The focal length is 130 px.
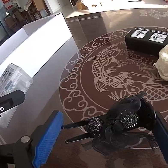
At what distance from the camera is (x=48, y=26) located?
0.369 metres

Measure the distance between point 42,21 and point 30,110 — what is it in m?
0.359

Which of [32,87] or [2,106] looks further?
[32,87]

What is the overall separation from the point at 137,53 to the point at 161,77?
3.41 inches

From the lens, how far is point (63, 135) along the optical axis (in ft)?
0.677

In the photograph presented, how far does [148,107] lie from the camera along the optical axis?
100 millimetres

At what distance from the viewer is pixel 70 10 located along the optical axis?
320.2 cm

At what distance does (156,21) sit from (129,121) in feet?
1.210

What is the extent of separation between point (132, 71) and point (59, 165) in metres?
0.209

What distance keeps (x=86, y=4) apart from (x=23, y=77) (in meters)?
2.855

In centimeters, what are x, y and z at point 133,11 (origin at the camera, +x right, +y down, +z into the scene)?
(18.7, -28.7, 43.5)

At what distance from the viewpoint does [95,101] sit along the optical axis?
0.739 ft

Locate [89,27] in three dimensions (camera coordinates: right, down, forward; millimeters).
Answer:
(17, -209, 460)

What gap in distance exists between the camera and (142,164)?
0.422 ft

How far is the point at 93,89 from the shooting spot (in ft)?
0.806

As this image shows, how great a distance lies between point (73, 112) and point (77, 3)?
3146mm

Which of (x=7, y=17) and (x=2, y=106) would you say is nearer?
(x=2, y=106)

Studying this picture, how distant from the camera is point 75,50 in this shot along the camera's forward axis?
37.5 cm

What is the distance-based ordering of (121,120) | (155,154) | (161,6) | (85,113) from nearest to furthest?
(121,120) < (155,154) < (85,113) < (161,6)

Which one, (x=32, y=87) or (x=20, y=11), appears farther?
(x=20, y=11)

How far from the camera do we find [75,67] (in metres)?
0.316

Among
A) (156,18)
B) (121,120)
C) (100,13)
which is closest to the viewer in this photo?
(121,120)

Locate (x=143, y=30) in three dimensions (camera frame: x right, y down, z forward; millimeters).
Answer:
(130, -122, 257)
